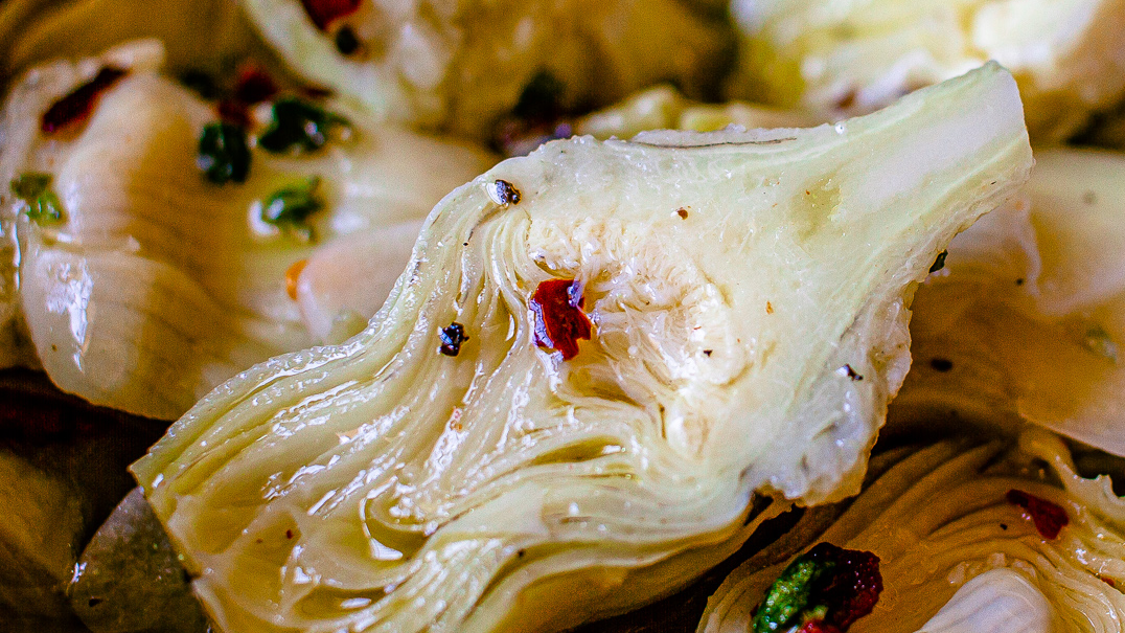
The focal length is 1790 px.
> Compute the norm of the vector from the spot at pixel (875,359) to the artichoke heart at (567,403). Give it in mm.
Straight line: 17 millimeters.
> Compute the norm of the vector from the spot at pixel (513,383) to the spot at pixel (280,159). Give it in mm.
Straight line: 27 millimeters.
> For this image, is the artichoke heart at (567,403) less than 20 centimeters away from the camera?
yes
